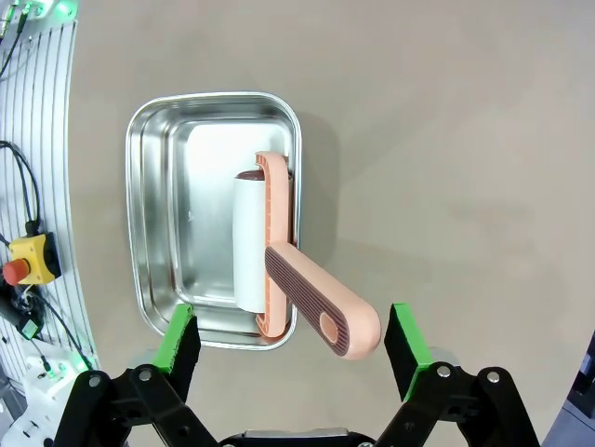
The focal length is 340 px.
**How far is the handle at (316, 302) from me, looking through this camera?**
It's 6.0 inches away.

**How far is the point at (378, 105) from me, looking through this camera?**
It's 9.9 inches away.

**How far is the point at (387, 386) from me, looking through this camera?**
It's 12.1 inches away.

**How far is the point at (547, 57) from me, looking through this camera?**
It's 8.8 inches away.

**How far is the point at (560, 398) from me, looking through this camera?**
It's 11.8 inches away.

**How far is the point at (446, 404) from me, looking through this camera?**
It's 3.2 inches away.

**From where this photo was taken, how far away is the point at (47, 199)?**
About 18.0 inches.

**the point at (109, 152) further than 15 inches from cam**
no

